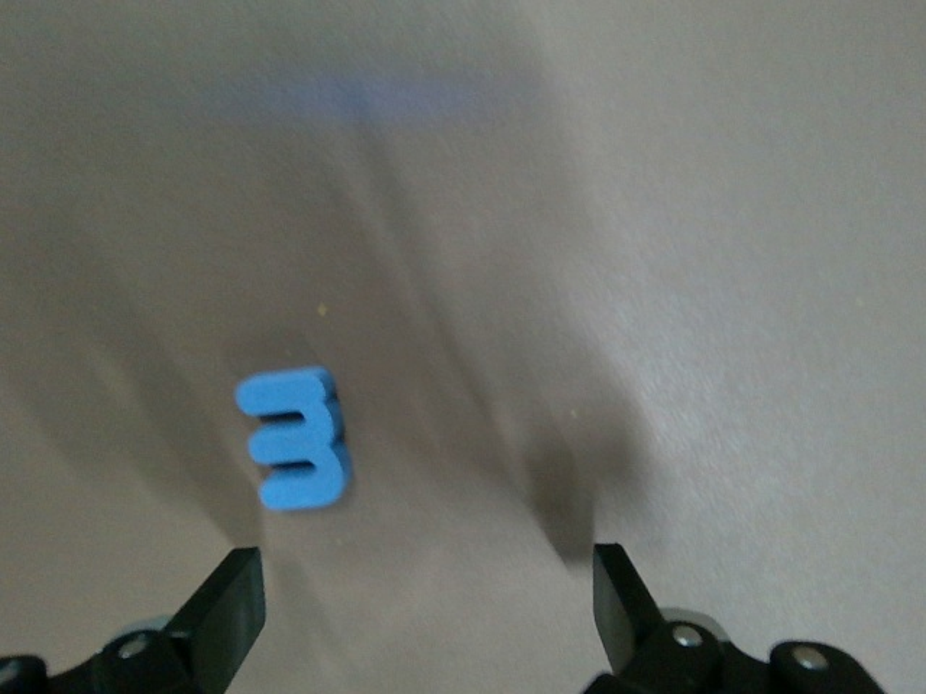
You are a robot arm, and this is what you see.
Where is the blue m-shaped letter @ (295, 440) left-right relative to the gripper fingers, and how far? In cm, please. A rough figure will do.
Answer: left: 3 cm
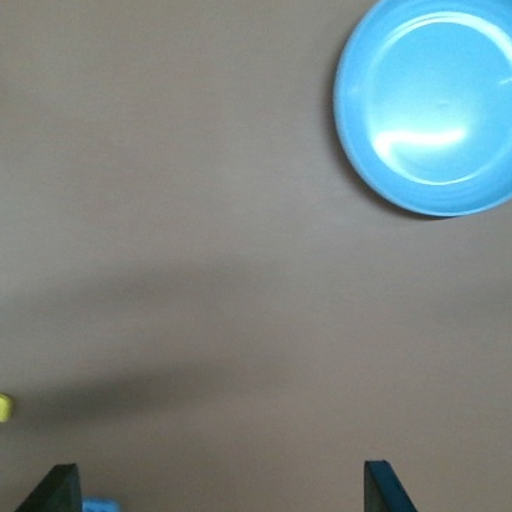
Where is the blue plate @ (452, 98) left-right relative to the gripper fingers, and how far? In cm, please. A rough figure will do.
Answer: right: 19 cm
